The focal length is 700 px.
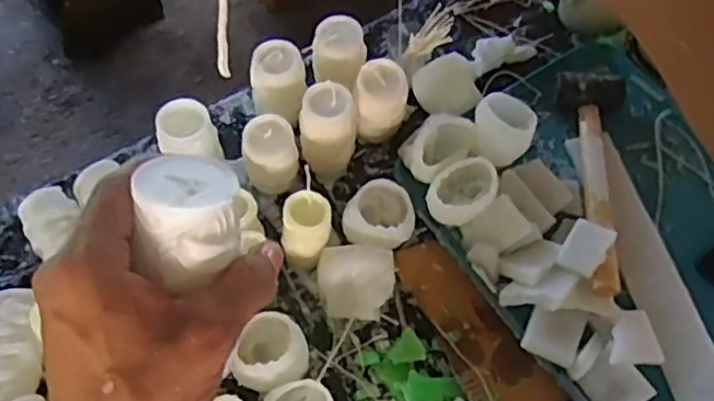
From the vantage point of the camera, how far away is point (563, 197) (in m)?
0.821

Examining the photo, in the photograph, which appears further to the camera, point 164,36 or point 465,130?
point 164,36

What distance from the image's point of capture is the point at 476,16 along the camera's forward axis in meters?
1.030

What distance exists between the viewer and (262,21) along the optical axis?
2.192 meters

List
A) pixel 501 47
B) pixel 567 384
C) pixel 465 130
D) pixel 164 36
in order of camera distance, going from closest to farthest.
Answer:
pixel 567 384 < pixel 465 130 < pixel 501 47 < pixel 164 36

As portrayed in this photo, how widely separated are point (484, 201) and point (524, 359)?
0.581 ft

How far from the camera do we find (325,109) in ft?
2.632

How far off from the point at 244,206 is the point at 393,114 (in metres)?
0.224

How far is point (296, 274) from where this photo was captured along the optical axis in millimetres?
823

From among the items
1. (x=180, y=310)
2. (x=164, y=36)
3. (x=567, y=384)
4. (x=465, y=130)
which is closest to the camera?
(x=180, y=310)

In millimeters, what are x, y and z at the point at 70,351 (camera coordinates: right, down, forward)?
(-115, 60, 278)

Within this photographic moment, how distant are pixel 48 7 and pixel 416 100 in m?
1.468

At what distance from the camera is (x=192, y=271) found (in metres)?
0.304

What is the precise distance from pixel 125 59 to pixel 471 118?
60.56 inches

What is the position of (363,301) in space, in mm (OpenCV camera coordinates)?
(6, 110, 759)

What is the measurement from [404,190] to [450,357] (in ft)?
0.645

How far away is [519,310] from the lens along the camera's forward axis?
2.524 ft

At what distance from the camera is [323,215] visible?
740 mm

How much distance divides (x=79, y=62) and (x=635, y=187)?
163.9 cm

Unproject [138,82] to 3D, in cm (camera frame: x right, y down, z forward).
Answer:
(-65.2, -35.1, 207.1)

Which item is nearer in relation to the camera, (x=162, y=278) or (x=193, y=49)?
(x=162, y=278)

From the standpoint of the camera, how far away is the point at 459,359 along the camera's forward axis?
2.503ft

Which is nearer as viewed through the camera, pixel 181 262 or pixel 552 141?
pixel 181 262
